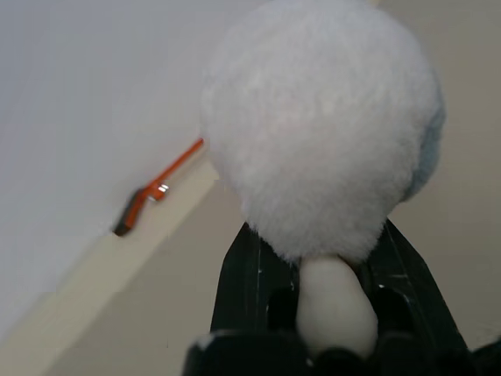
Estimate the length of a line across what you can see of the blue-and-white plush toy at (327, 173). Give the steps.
Physical span ≈ 4.5 cm
Edge pixels: (245, 216), (444, 114)
Span in the image = √((444 − 245)² + (216 − 114)²) = 224 px
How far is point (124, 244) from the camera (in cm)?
47.1
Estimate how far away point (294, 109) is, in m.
0.062
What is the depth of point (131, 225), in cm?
49.7
